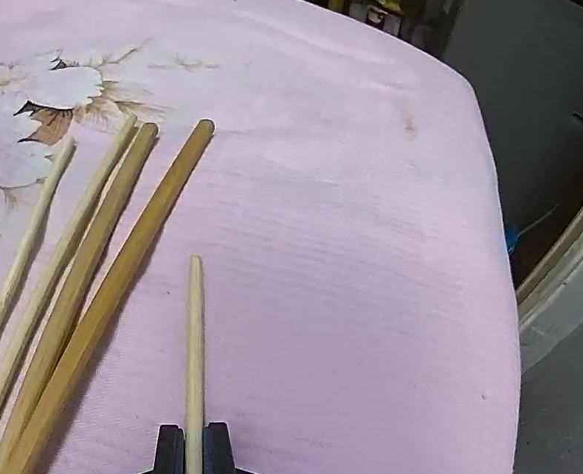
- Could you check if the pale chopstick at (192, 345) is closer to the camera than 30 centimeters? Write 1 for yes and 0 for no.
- 1
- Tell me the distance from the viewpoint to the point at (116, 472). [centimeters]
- Approximately 9.9 centimeters
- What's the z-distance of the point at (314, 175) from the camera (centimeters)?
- Approximately 20.3 centimeters
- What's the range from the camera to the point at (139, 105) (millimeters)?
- Approximately 221 millimeters
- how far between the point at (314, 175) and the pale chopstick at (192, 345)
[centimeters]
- Approximately 10.4 centimeters
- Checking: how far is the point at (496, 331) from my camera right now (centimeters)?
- Approximately 16.3 centimeters
